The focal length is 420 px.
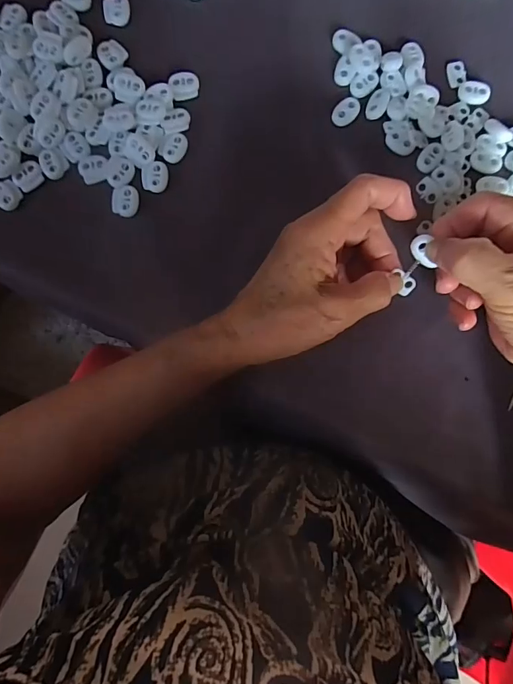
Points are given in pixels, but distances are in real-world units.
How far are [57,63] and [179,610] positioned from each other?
1.210 ft

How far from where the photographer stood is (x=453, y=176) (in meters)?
0.31

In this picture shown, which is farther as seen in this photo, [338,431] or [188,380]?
[338,431]

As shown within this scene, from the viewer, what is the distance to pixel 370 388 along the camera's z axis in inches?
12.65

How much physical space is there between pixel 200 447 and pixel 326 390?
114 millimetres

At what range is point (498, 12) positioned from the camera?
1.092ft

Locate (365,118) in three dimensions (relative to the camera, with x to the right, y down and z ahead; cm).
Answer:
(8.0, -16.3, 32.0)

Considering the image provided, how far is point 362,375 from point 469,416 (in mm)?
79

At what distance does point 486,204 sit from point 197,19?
0.25m

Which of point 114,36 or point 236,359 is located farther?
point 114,36

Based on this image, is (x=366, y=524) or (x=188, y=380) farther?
(x=366, y=524)

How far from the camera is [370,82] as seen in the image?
32.2 centimetres

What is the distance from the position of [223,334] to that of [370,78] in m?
0.23

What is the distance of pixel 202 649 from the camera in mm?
179

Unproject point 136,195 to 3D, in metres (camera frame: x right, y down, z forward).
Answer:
(-0.088, -0.107, 0.314)

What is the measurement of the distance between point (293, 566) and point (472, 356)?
0.620 feet

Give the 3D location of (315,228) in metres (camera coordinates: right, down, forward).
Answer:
(0.033, -0.062, 0.239)

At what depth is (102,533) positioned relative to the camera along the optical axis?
314 mm

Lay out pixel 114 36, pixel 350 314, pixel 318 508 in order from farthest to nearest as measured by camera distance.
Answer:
pixel 114 36 > pixel 318 508 > pixel 350 314

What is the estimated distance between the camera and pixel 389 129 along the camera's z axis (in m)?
0.32

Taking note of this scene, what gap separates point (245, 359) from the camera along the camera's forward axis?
25.1 centimetres

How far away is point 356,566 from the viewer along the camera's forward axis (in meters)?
0.27

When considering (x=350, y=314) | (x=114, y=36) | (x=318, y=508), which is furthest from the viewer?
(x=114, y=36)
